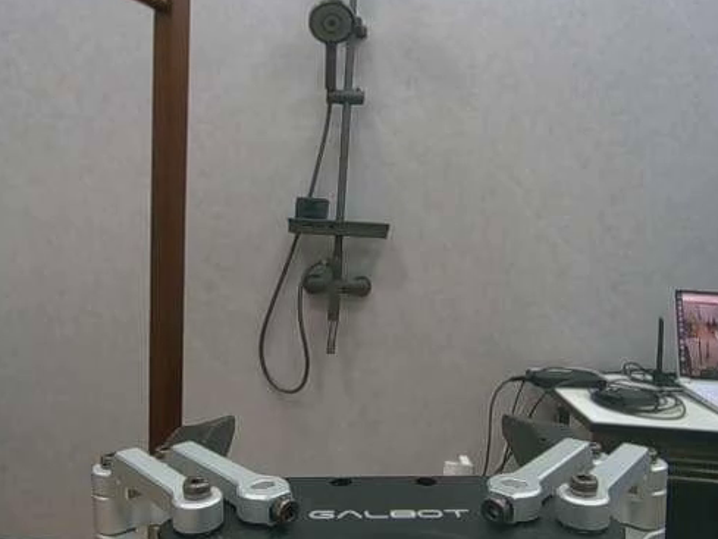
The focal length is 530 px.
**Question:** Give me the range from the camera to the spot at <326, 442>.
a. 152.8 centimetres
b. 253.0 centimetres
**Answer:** a.

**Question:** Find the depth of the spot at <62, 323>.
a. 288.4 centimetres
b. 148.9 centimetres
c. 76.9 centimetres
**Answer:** b.

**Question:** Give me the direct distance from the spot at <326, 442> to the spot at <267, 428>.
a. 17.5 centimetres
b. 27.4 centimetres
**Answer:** a.

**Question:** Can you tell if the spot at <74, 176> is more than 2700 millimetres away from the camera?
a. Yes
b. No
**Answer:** b.

